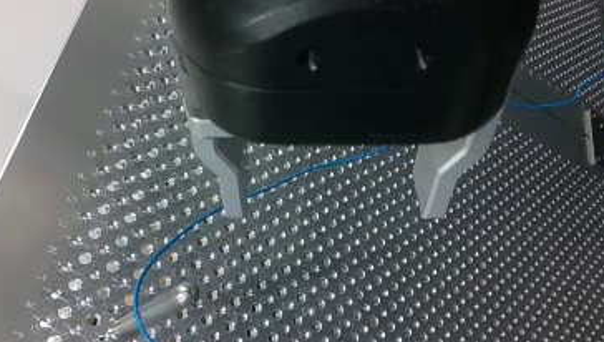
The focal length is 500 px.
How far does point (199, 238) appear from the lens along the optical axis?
41.5 centimetres

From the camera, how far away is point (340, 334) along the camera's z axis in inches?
17.66

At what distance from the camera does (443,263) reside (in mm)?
543

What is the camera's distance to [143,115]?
427 mm

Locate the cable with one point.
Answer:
[176,239]

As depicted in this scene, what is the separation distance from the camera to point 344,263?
1.566 ft

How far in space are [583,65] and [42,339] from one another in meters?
0.874

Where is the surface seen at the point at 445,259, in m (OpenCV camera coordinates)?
(0.155, 0.096, 0.545)

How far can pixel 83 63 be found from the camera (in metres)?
0.417

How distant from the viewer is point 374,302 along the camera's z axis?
0.478 meters

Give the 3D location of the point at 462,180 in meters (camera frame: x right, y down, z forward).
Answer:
(0.190, 0.011, 0.604)

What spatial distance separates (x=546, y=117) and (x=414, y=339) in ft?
1.412

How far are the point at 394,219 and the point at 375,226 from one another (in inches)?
1.08

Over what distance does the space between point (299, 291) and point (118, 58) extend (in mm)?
255

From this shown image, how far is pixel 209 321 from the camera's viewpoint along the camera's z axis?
0.396 m

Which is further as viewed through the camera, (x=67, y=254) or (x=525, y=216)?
(x=525, y=216)

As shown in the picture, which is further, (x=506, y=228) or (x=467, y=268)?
(x=506, y=228)

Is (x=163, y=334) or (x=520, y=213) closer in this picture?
(x=163, y=334)

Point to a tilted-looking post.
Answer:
(158, 302)
